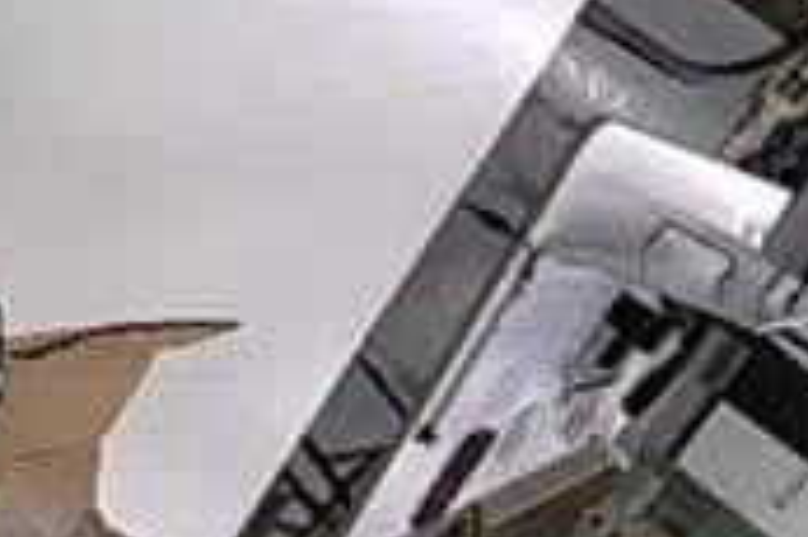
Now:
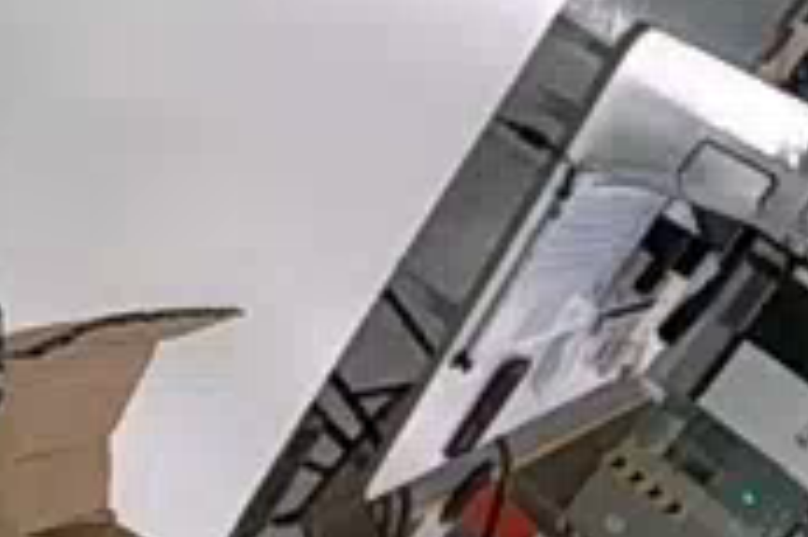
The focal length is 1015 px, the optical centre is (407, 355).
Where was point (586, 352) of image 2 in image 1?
[553, 423]
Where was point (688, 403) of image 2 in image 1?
[666, 462]
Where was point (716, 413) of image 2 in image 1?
[693, 472]
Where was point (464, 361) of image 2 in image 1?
[429, 436]
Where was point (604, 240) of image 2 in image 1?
[568, 317]
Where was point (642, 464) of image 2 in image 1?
[619, 523]
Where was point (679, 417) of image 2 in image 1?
[657, 476]
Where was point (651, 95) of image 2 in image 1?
[611, 181]
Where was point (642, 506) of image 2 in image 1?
out of view
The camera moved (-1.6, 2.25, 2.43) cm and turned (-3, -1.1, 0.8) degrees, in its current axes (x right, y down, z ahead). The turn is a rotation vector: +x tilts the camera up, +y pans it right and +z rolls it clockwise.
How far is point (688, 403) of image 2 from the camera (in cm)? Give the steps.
Same point in image 1: (666, 462)
Lens distortion: small
With the camera's turn undone = (666, 462) rotated by (3, 1.1, -0.8) degrees = (687, 405)
Parallax in y = 405 − 403 = 2 px, too small to triangulate
Depth ≈ 978.7 cm
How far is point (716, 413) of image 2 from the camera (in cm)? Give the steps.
Same point in image 1: (693, 472)
Lens distortion: small
With the camera's turn undone = (693, 472) rotated by (3, 1.1, -0.8) degrees = (714, 415)
Parallax in x = 714 − 716 = -2 px, too small to triangulate
Depth ≈ 988.0 cm
